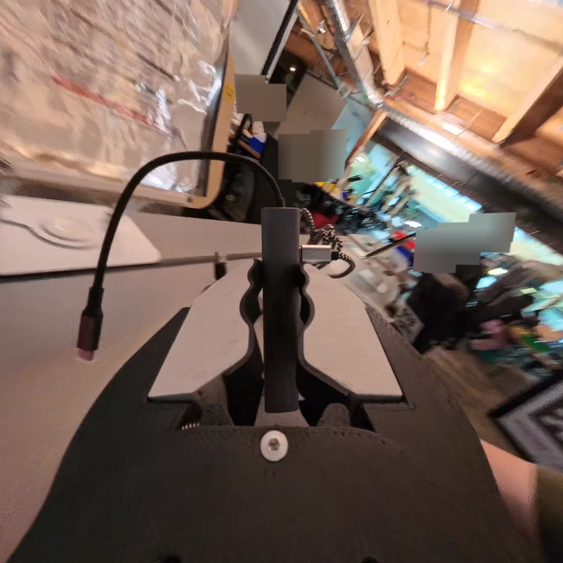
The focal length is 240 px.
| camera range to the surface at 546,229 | 4.68m. |
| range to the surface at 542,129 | 3.96m. |
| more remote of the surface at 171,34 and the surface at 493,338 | The surface at 493,338. |
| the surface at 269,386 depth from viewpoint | 0.14m. |
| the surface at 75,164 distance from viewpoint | 0.25m. |
